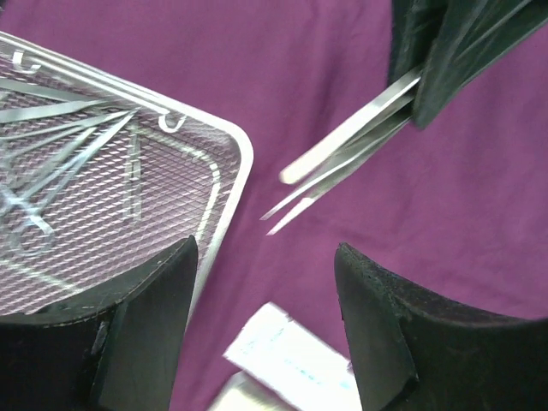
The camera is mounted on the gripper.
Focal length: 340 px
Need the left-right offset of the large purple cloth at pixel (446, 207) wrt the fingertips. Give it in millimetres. right 169 mm
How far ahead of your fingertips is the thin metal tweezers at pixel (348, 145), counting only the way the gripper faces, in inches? 2 in
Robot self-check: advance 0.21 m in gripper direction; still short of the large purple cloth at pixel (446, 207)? no
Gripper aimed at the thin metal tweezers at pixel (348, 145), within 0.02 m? no
